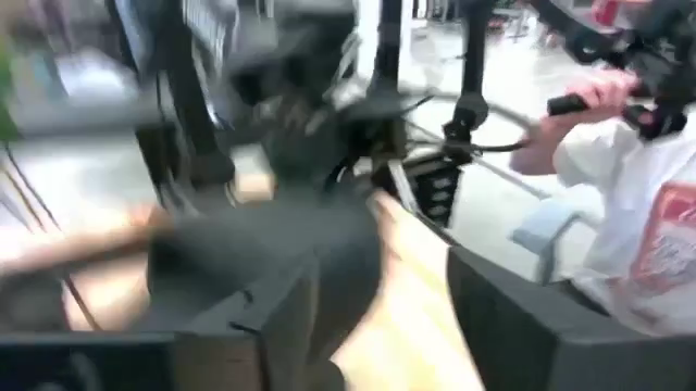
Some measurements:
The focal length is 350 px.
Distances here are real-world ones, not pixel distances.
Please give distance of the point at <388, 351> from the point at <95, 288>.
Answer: 50.0cm or so.
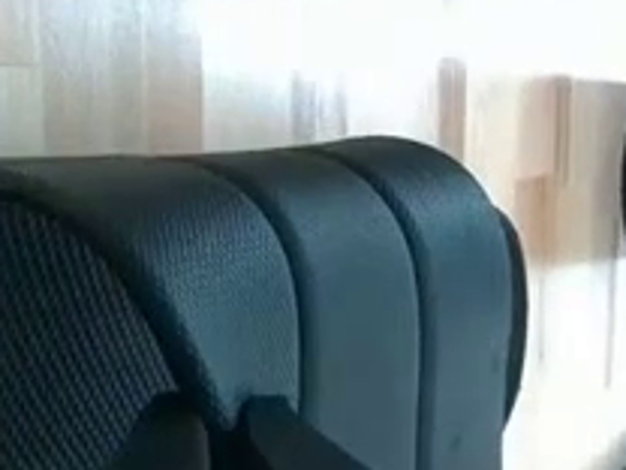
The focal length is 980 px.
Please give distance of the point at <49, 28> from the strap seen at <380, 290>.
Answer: 7.1cm or so.
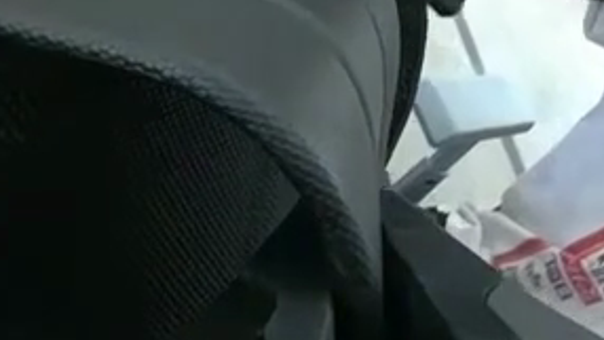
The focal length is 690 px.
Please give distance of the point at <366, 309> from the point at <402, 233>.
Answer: 1.4cm or so.
